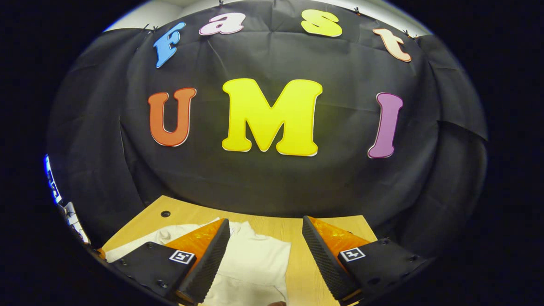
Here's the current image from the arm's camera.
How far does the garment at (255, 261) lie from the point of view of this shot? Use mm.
It's roughly 385mm from the lens.
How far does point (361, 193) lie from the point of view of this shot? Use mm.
It's roughly 605mm from the lens.
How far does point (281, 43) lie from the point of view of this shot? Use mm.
It's roughly 464mm from the lens.
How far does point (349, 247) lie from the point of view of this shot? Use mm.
It's roughly 76mm from the lens.
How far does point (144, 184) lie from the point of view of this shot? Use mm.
It's roughly 696mm from the lens.
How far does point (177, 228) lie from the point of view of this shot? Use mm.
It's roughly 475mm from the lens.
